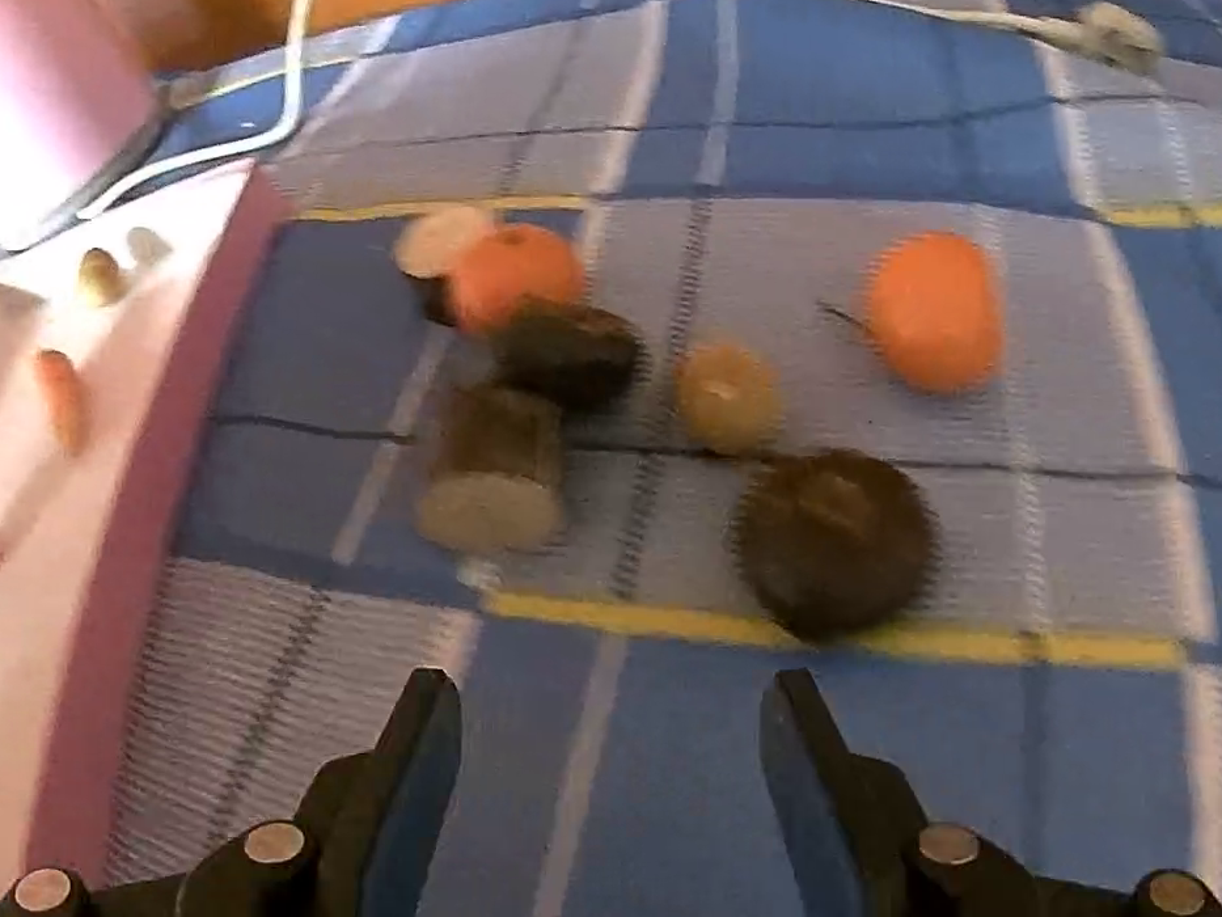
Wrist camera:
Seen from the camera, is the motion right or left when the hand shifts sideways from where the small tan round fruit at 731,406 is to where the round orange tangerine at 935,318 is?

Right.

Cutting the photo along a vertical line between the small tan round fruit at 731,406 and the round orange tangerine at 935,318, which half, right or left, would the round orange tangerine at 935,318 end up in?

Right.

